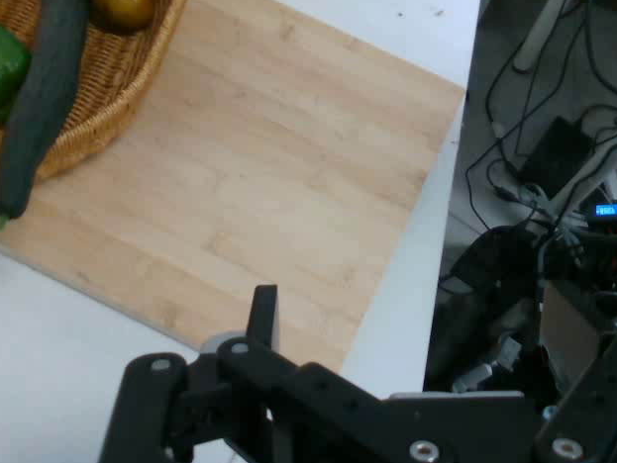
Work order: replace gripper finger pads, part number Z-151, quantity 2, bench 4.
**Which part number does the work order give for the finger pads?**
The part number for the finger pads is Z-151.

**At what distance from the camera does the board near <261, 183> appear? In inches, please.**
Around 20.7 in.

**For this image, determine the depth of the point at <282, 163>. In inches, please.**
I'd estimate 21.2 in.

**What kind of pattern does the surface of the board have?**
Pale wood-grain strips

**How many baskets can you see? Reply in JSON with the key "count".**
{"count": 1}

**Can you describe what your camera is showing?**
A light wooden board lies on a white surface with a basket of produce at the upper left, a black gripper at the bottom, and cables and equipment on the floor to the right.

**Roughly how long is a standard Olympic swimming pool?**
An Olympic swimming pool is 50 metres long.

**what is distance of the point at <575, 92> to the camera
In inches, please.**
Its depth is about 59.1 in.

